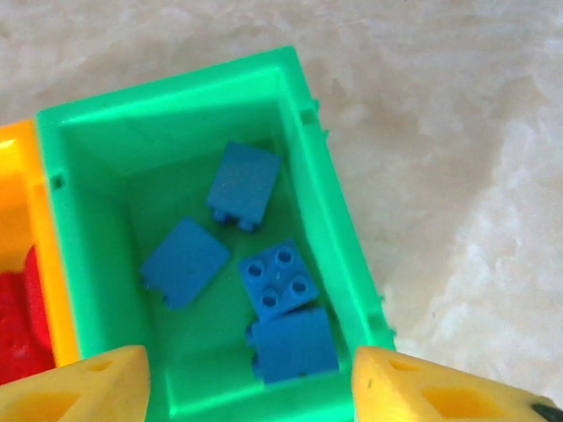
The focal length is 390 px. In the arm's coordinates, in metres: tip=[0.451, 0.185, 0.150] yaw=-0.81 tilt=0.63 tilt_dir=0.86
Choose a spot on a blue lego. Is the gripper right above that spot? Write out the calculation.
Blue lego: at (188, 259)
Spot straight below the gripper: (265, 325)
Error right in the image ≈ -0.039 m
Error up in the image ≈ 0.034 m
Image right, in the arm's axes = (cos(yaw), sin(yaw)) = (cos(-0.81), sin(-0.81)) = (0.689, -0.724)
Image up, in the arm's axes = (-sin(yaw), cos(yaw)) = (0.724, 0.689)
Move = error right × image right + error up × image up = -0.039 × (0.689, -0.724) + 0.034 × (0.724, 0.689) = (-0.002, 0.052) m
Target = tip + move = (0.451, 0.185) + (-0.002, 0.052) = (0.449, 0.237) m
Distance to move = √((-0.002)² + 0.052²) = 0.052 m
Lined up (within 0.02 m)? 0.052 ≥ 0.02, so no
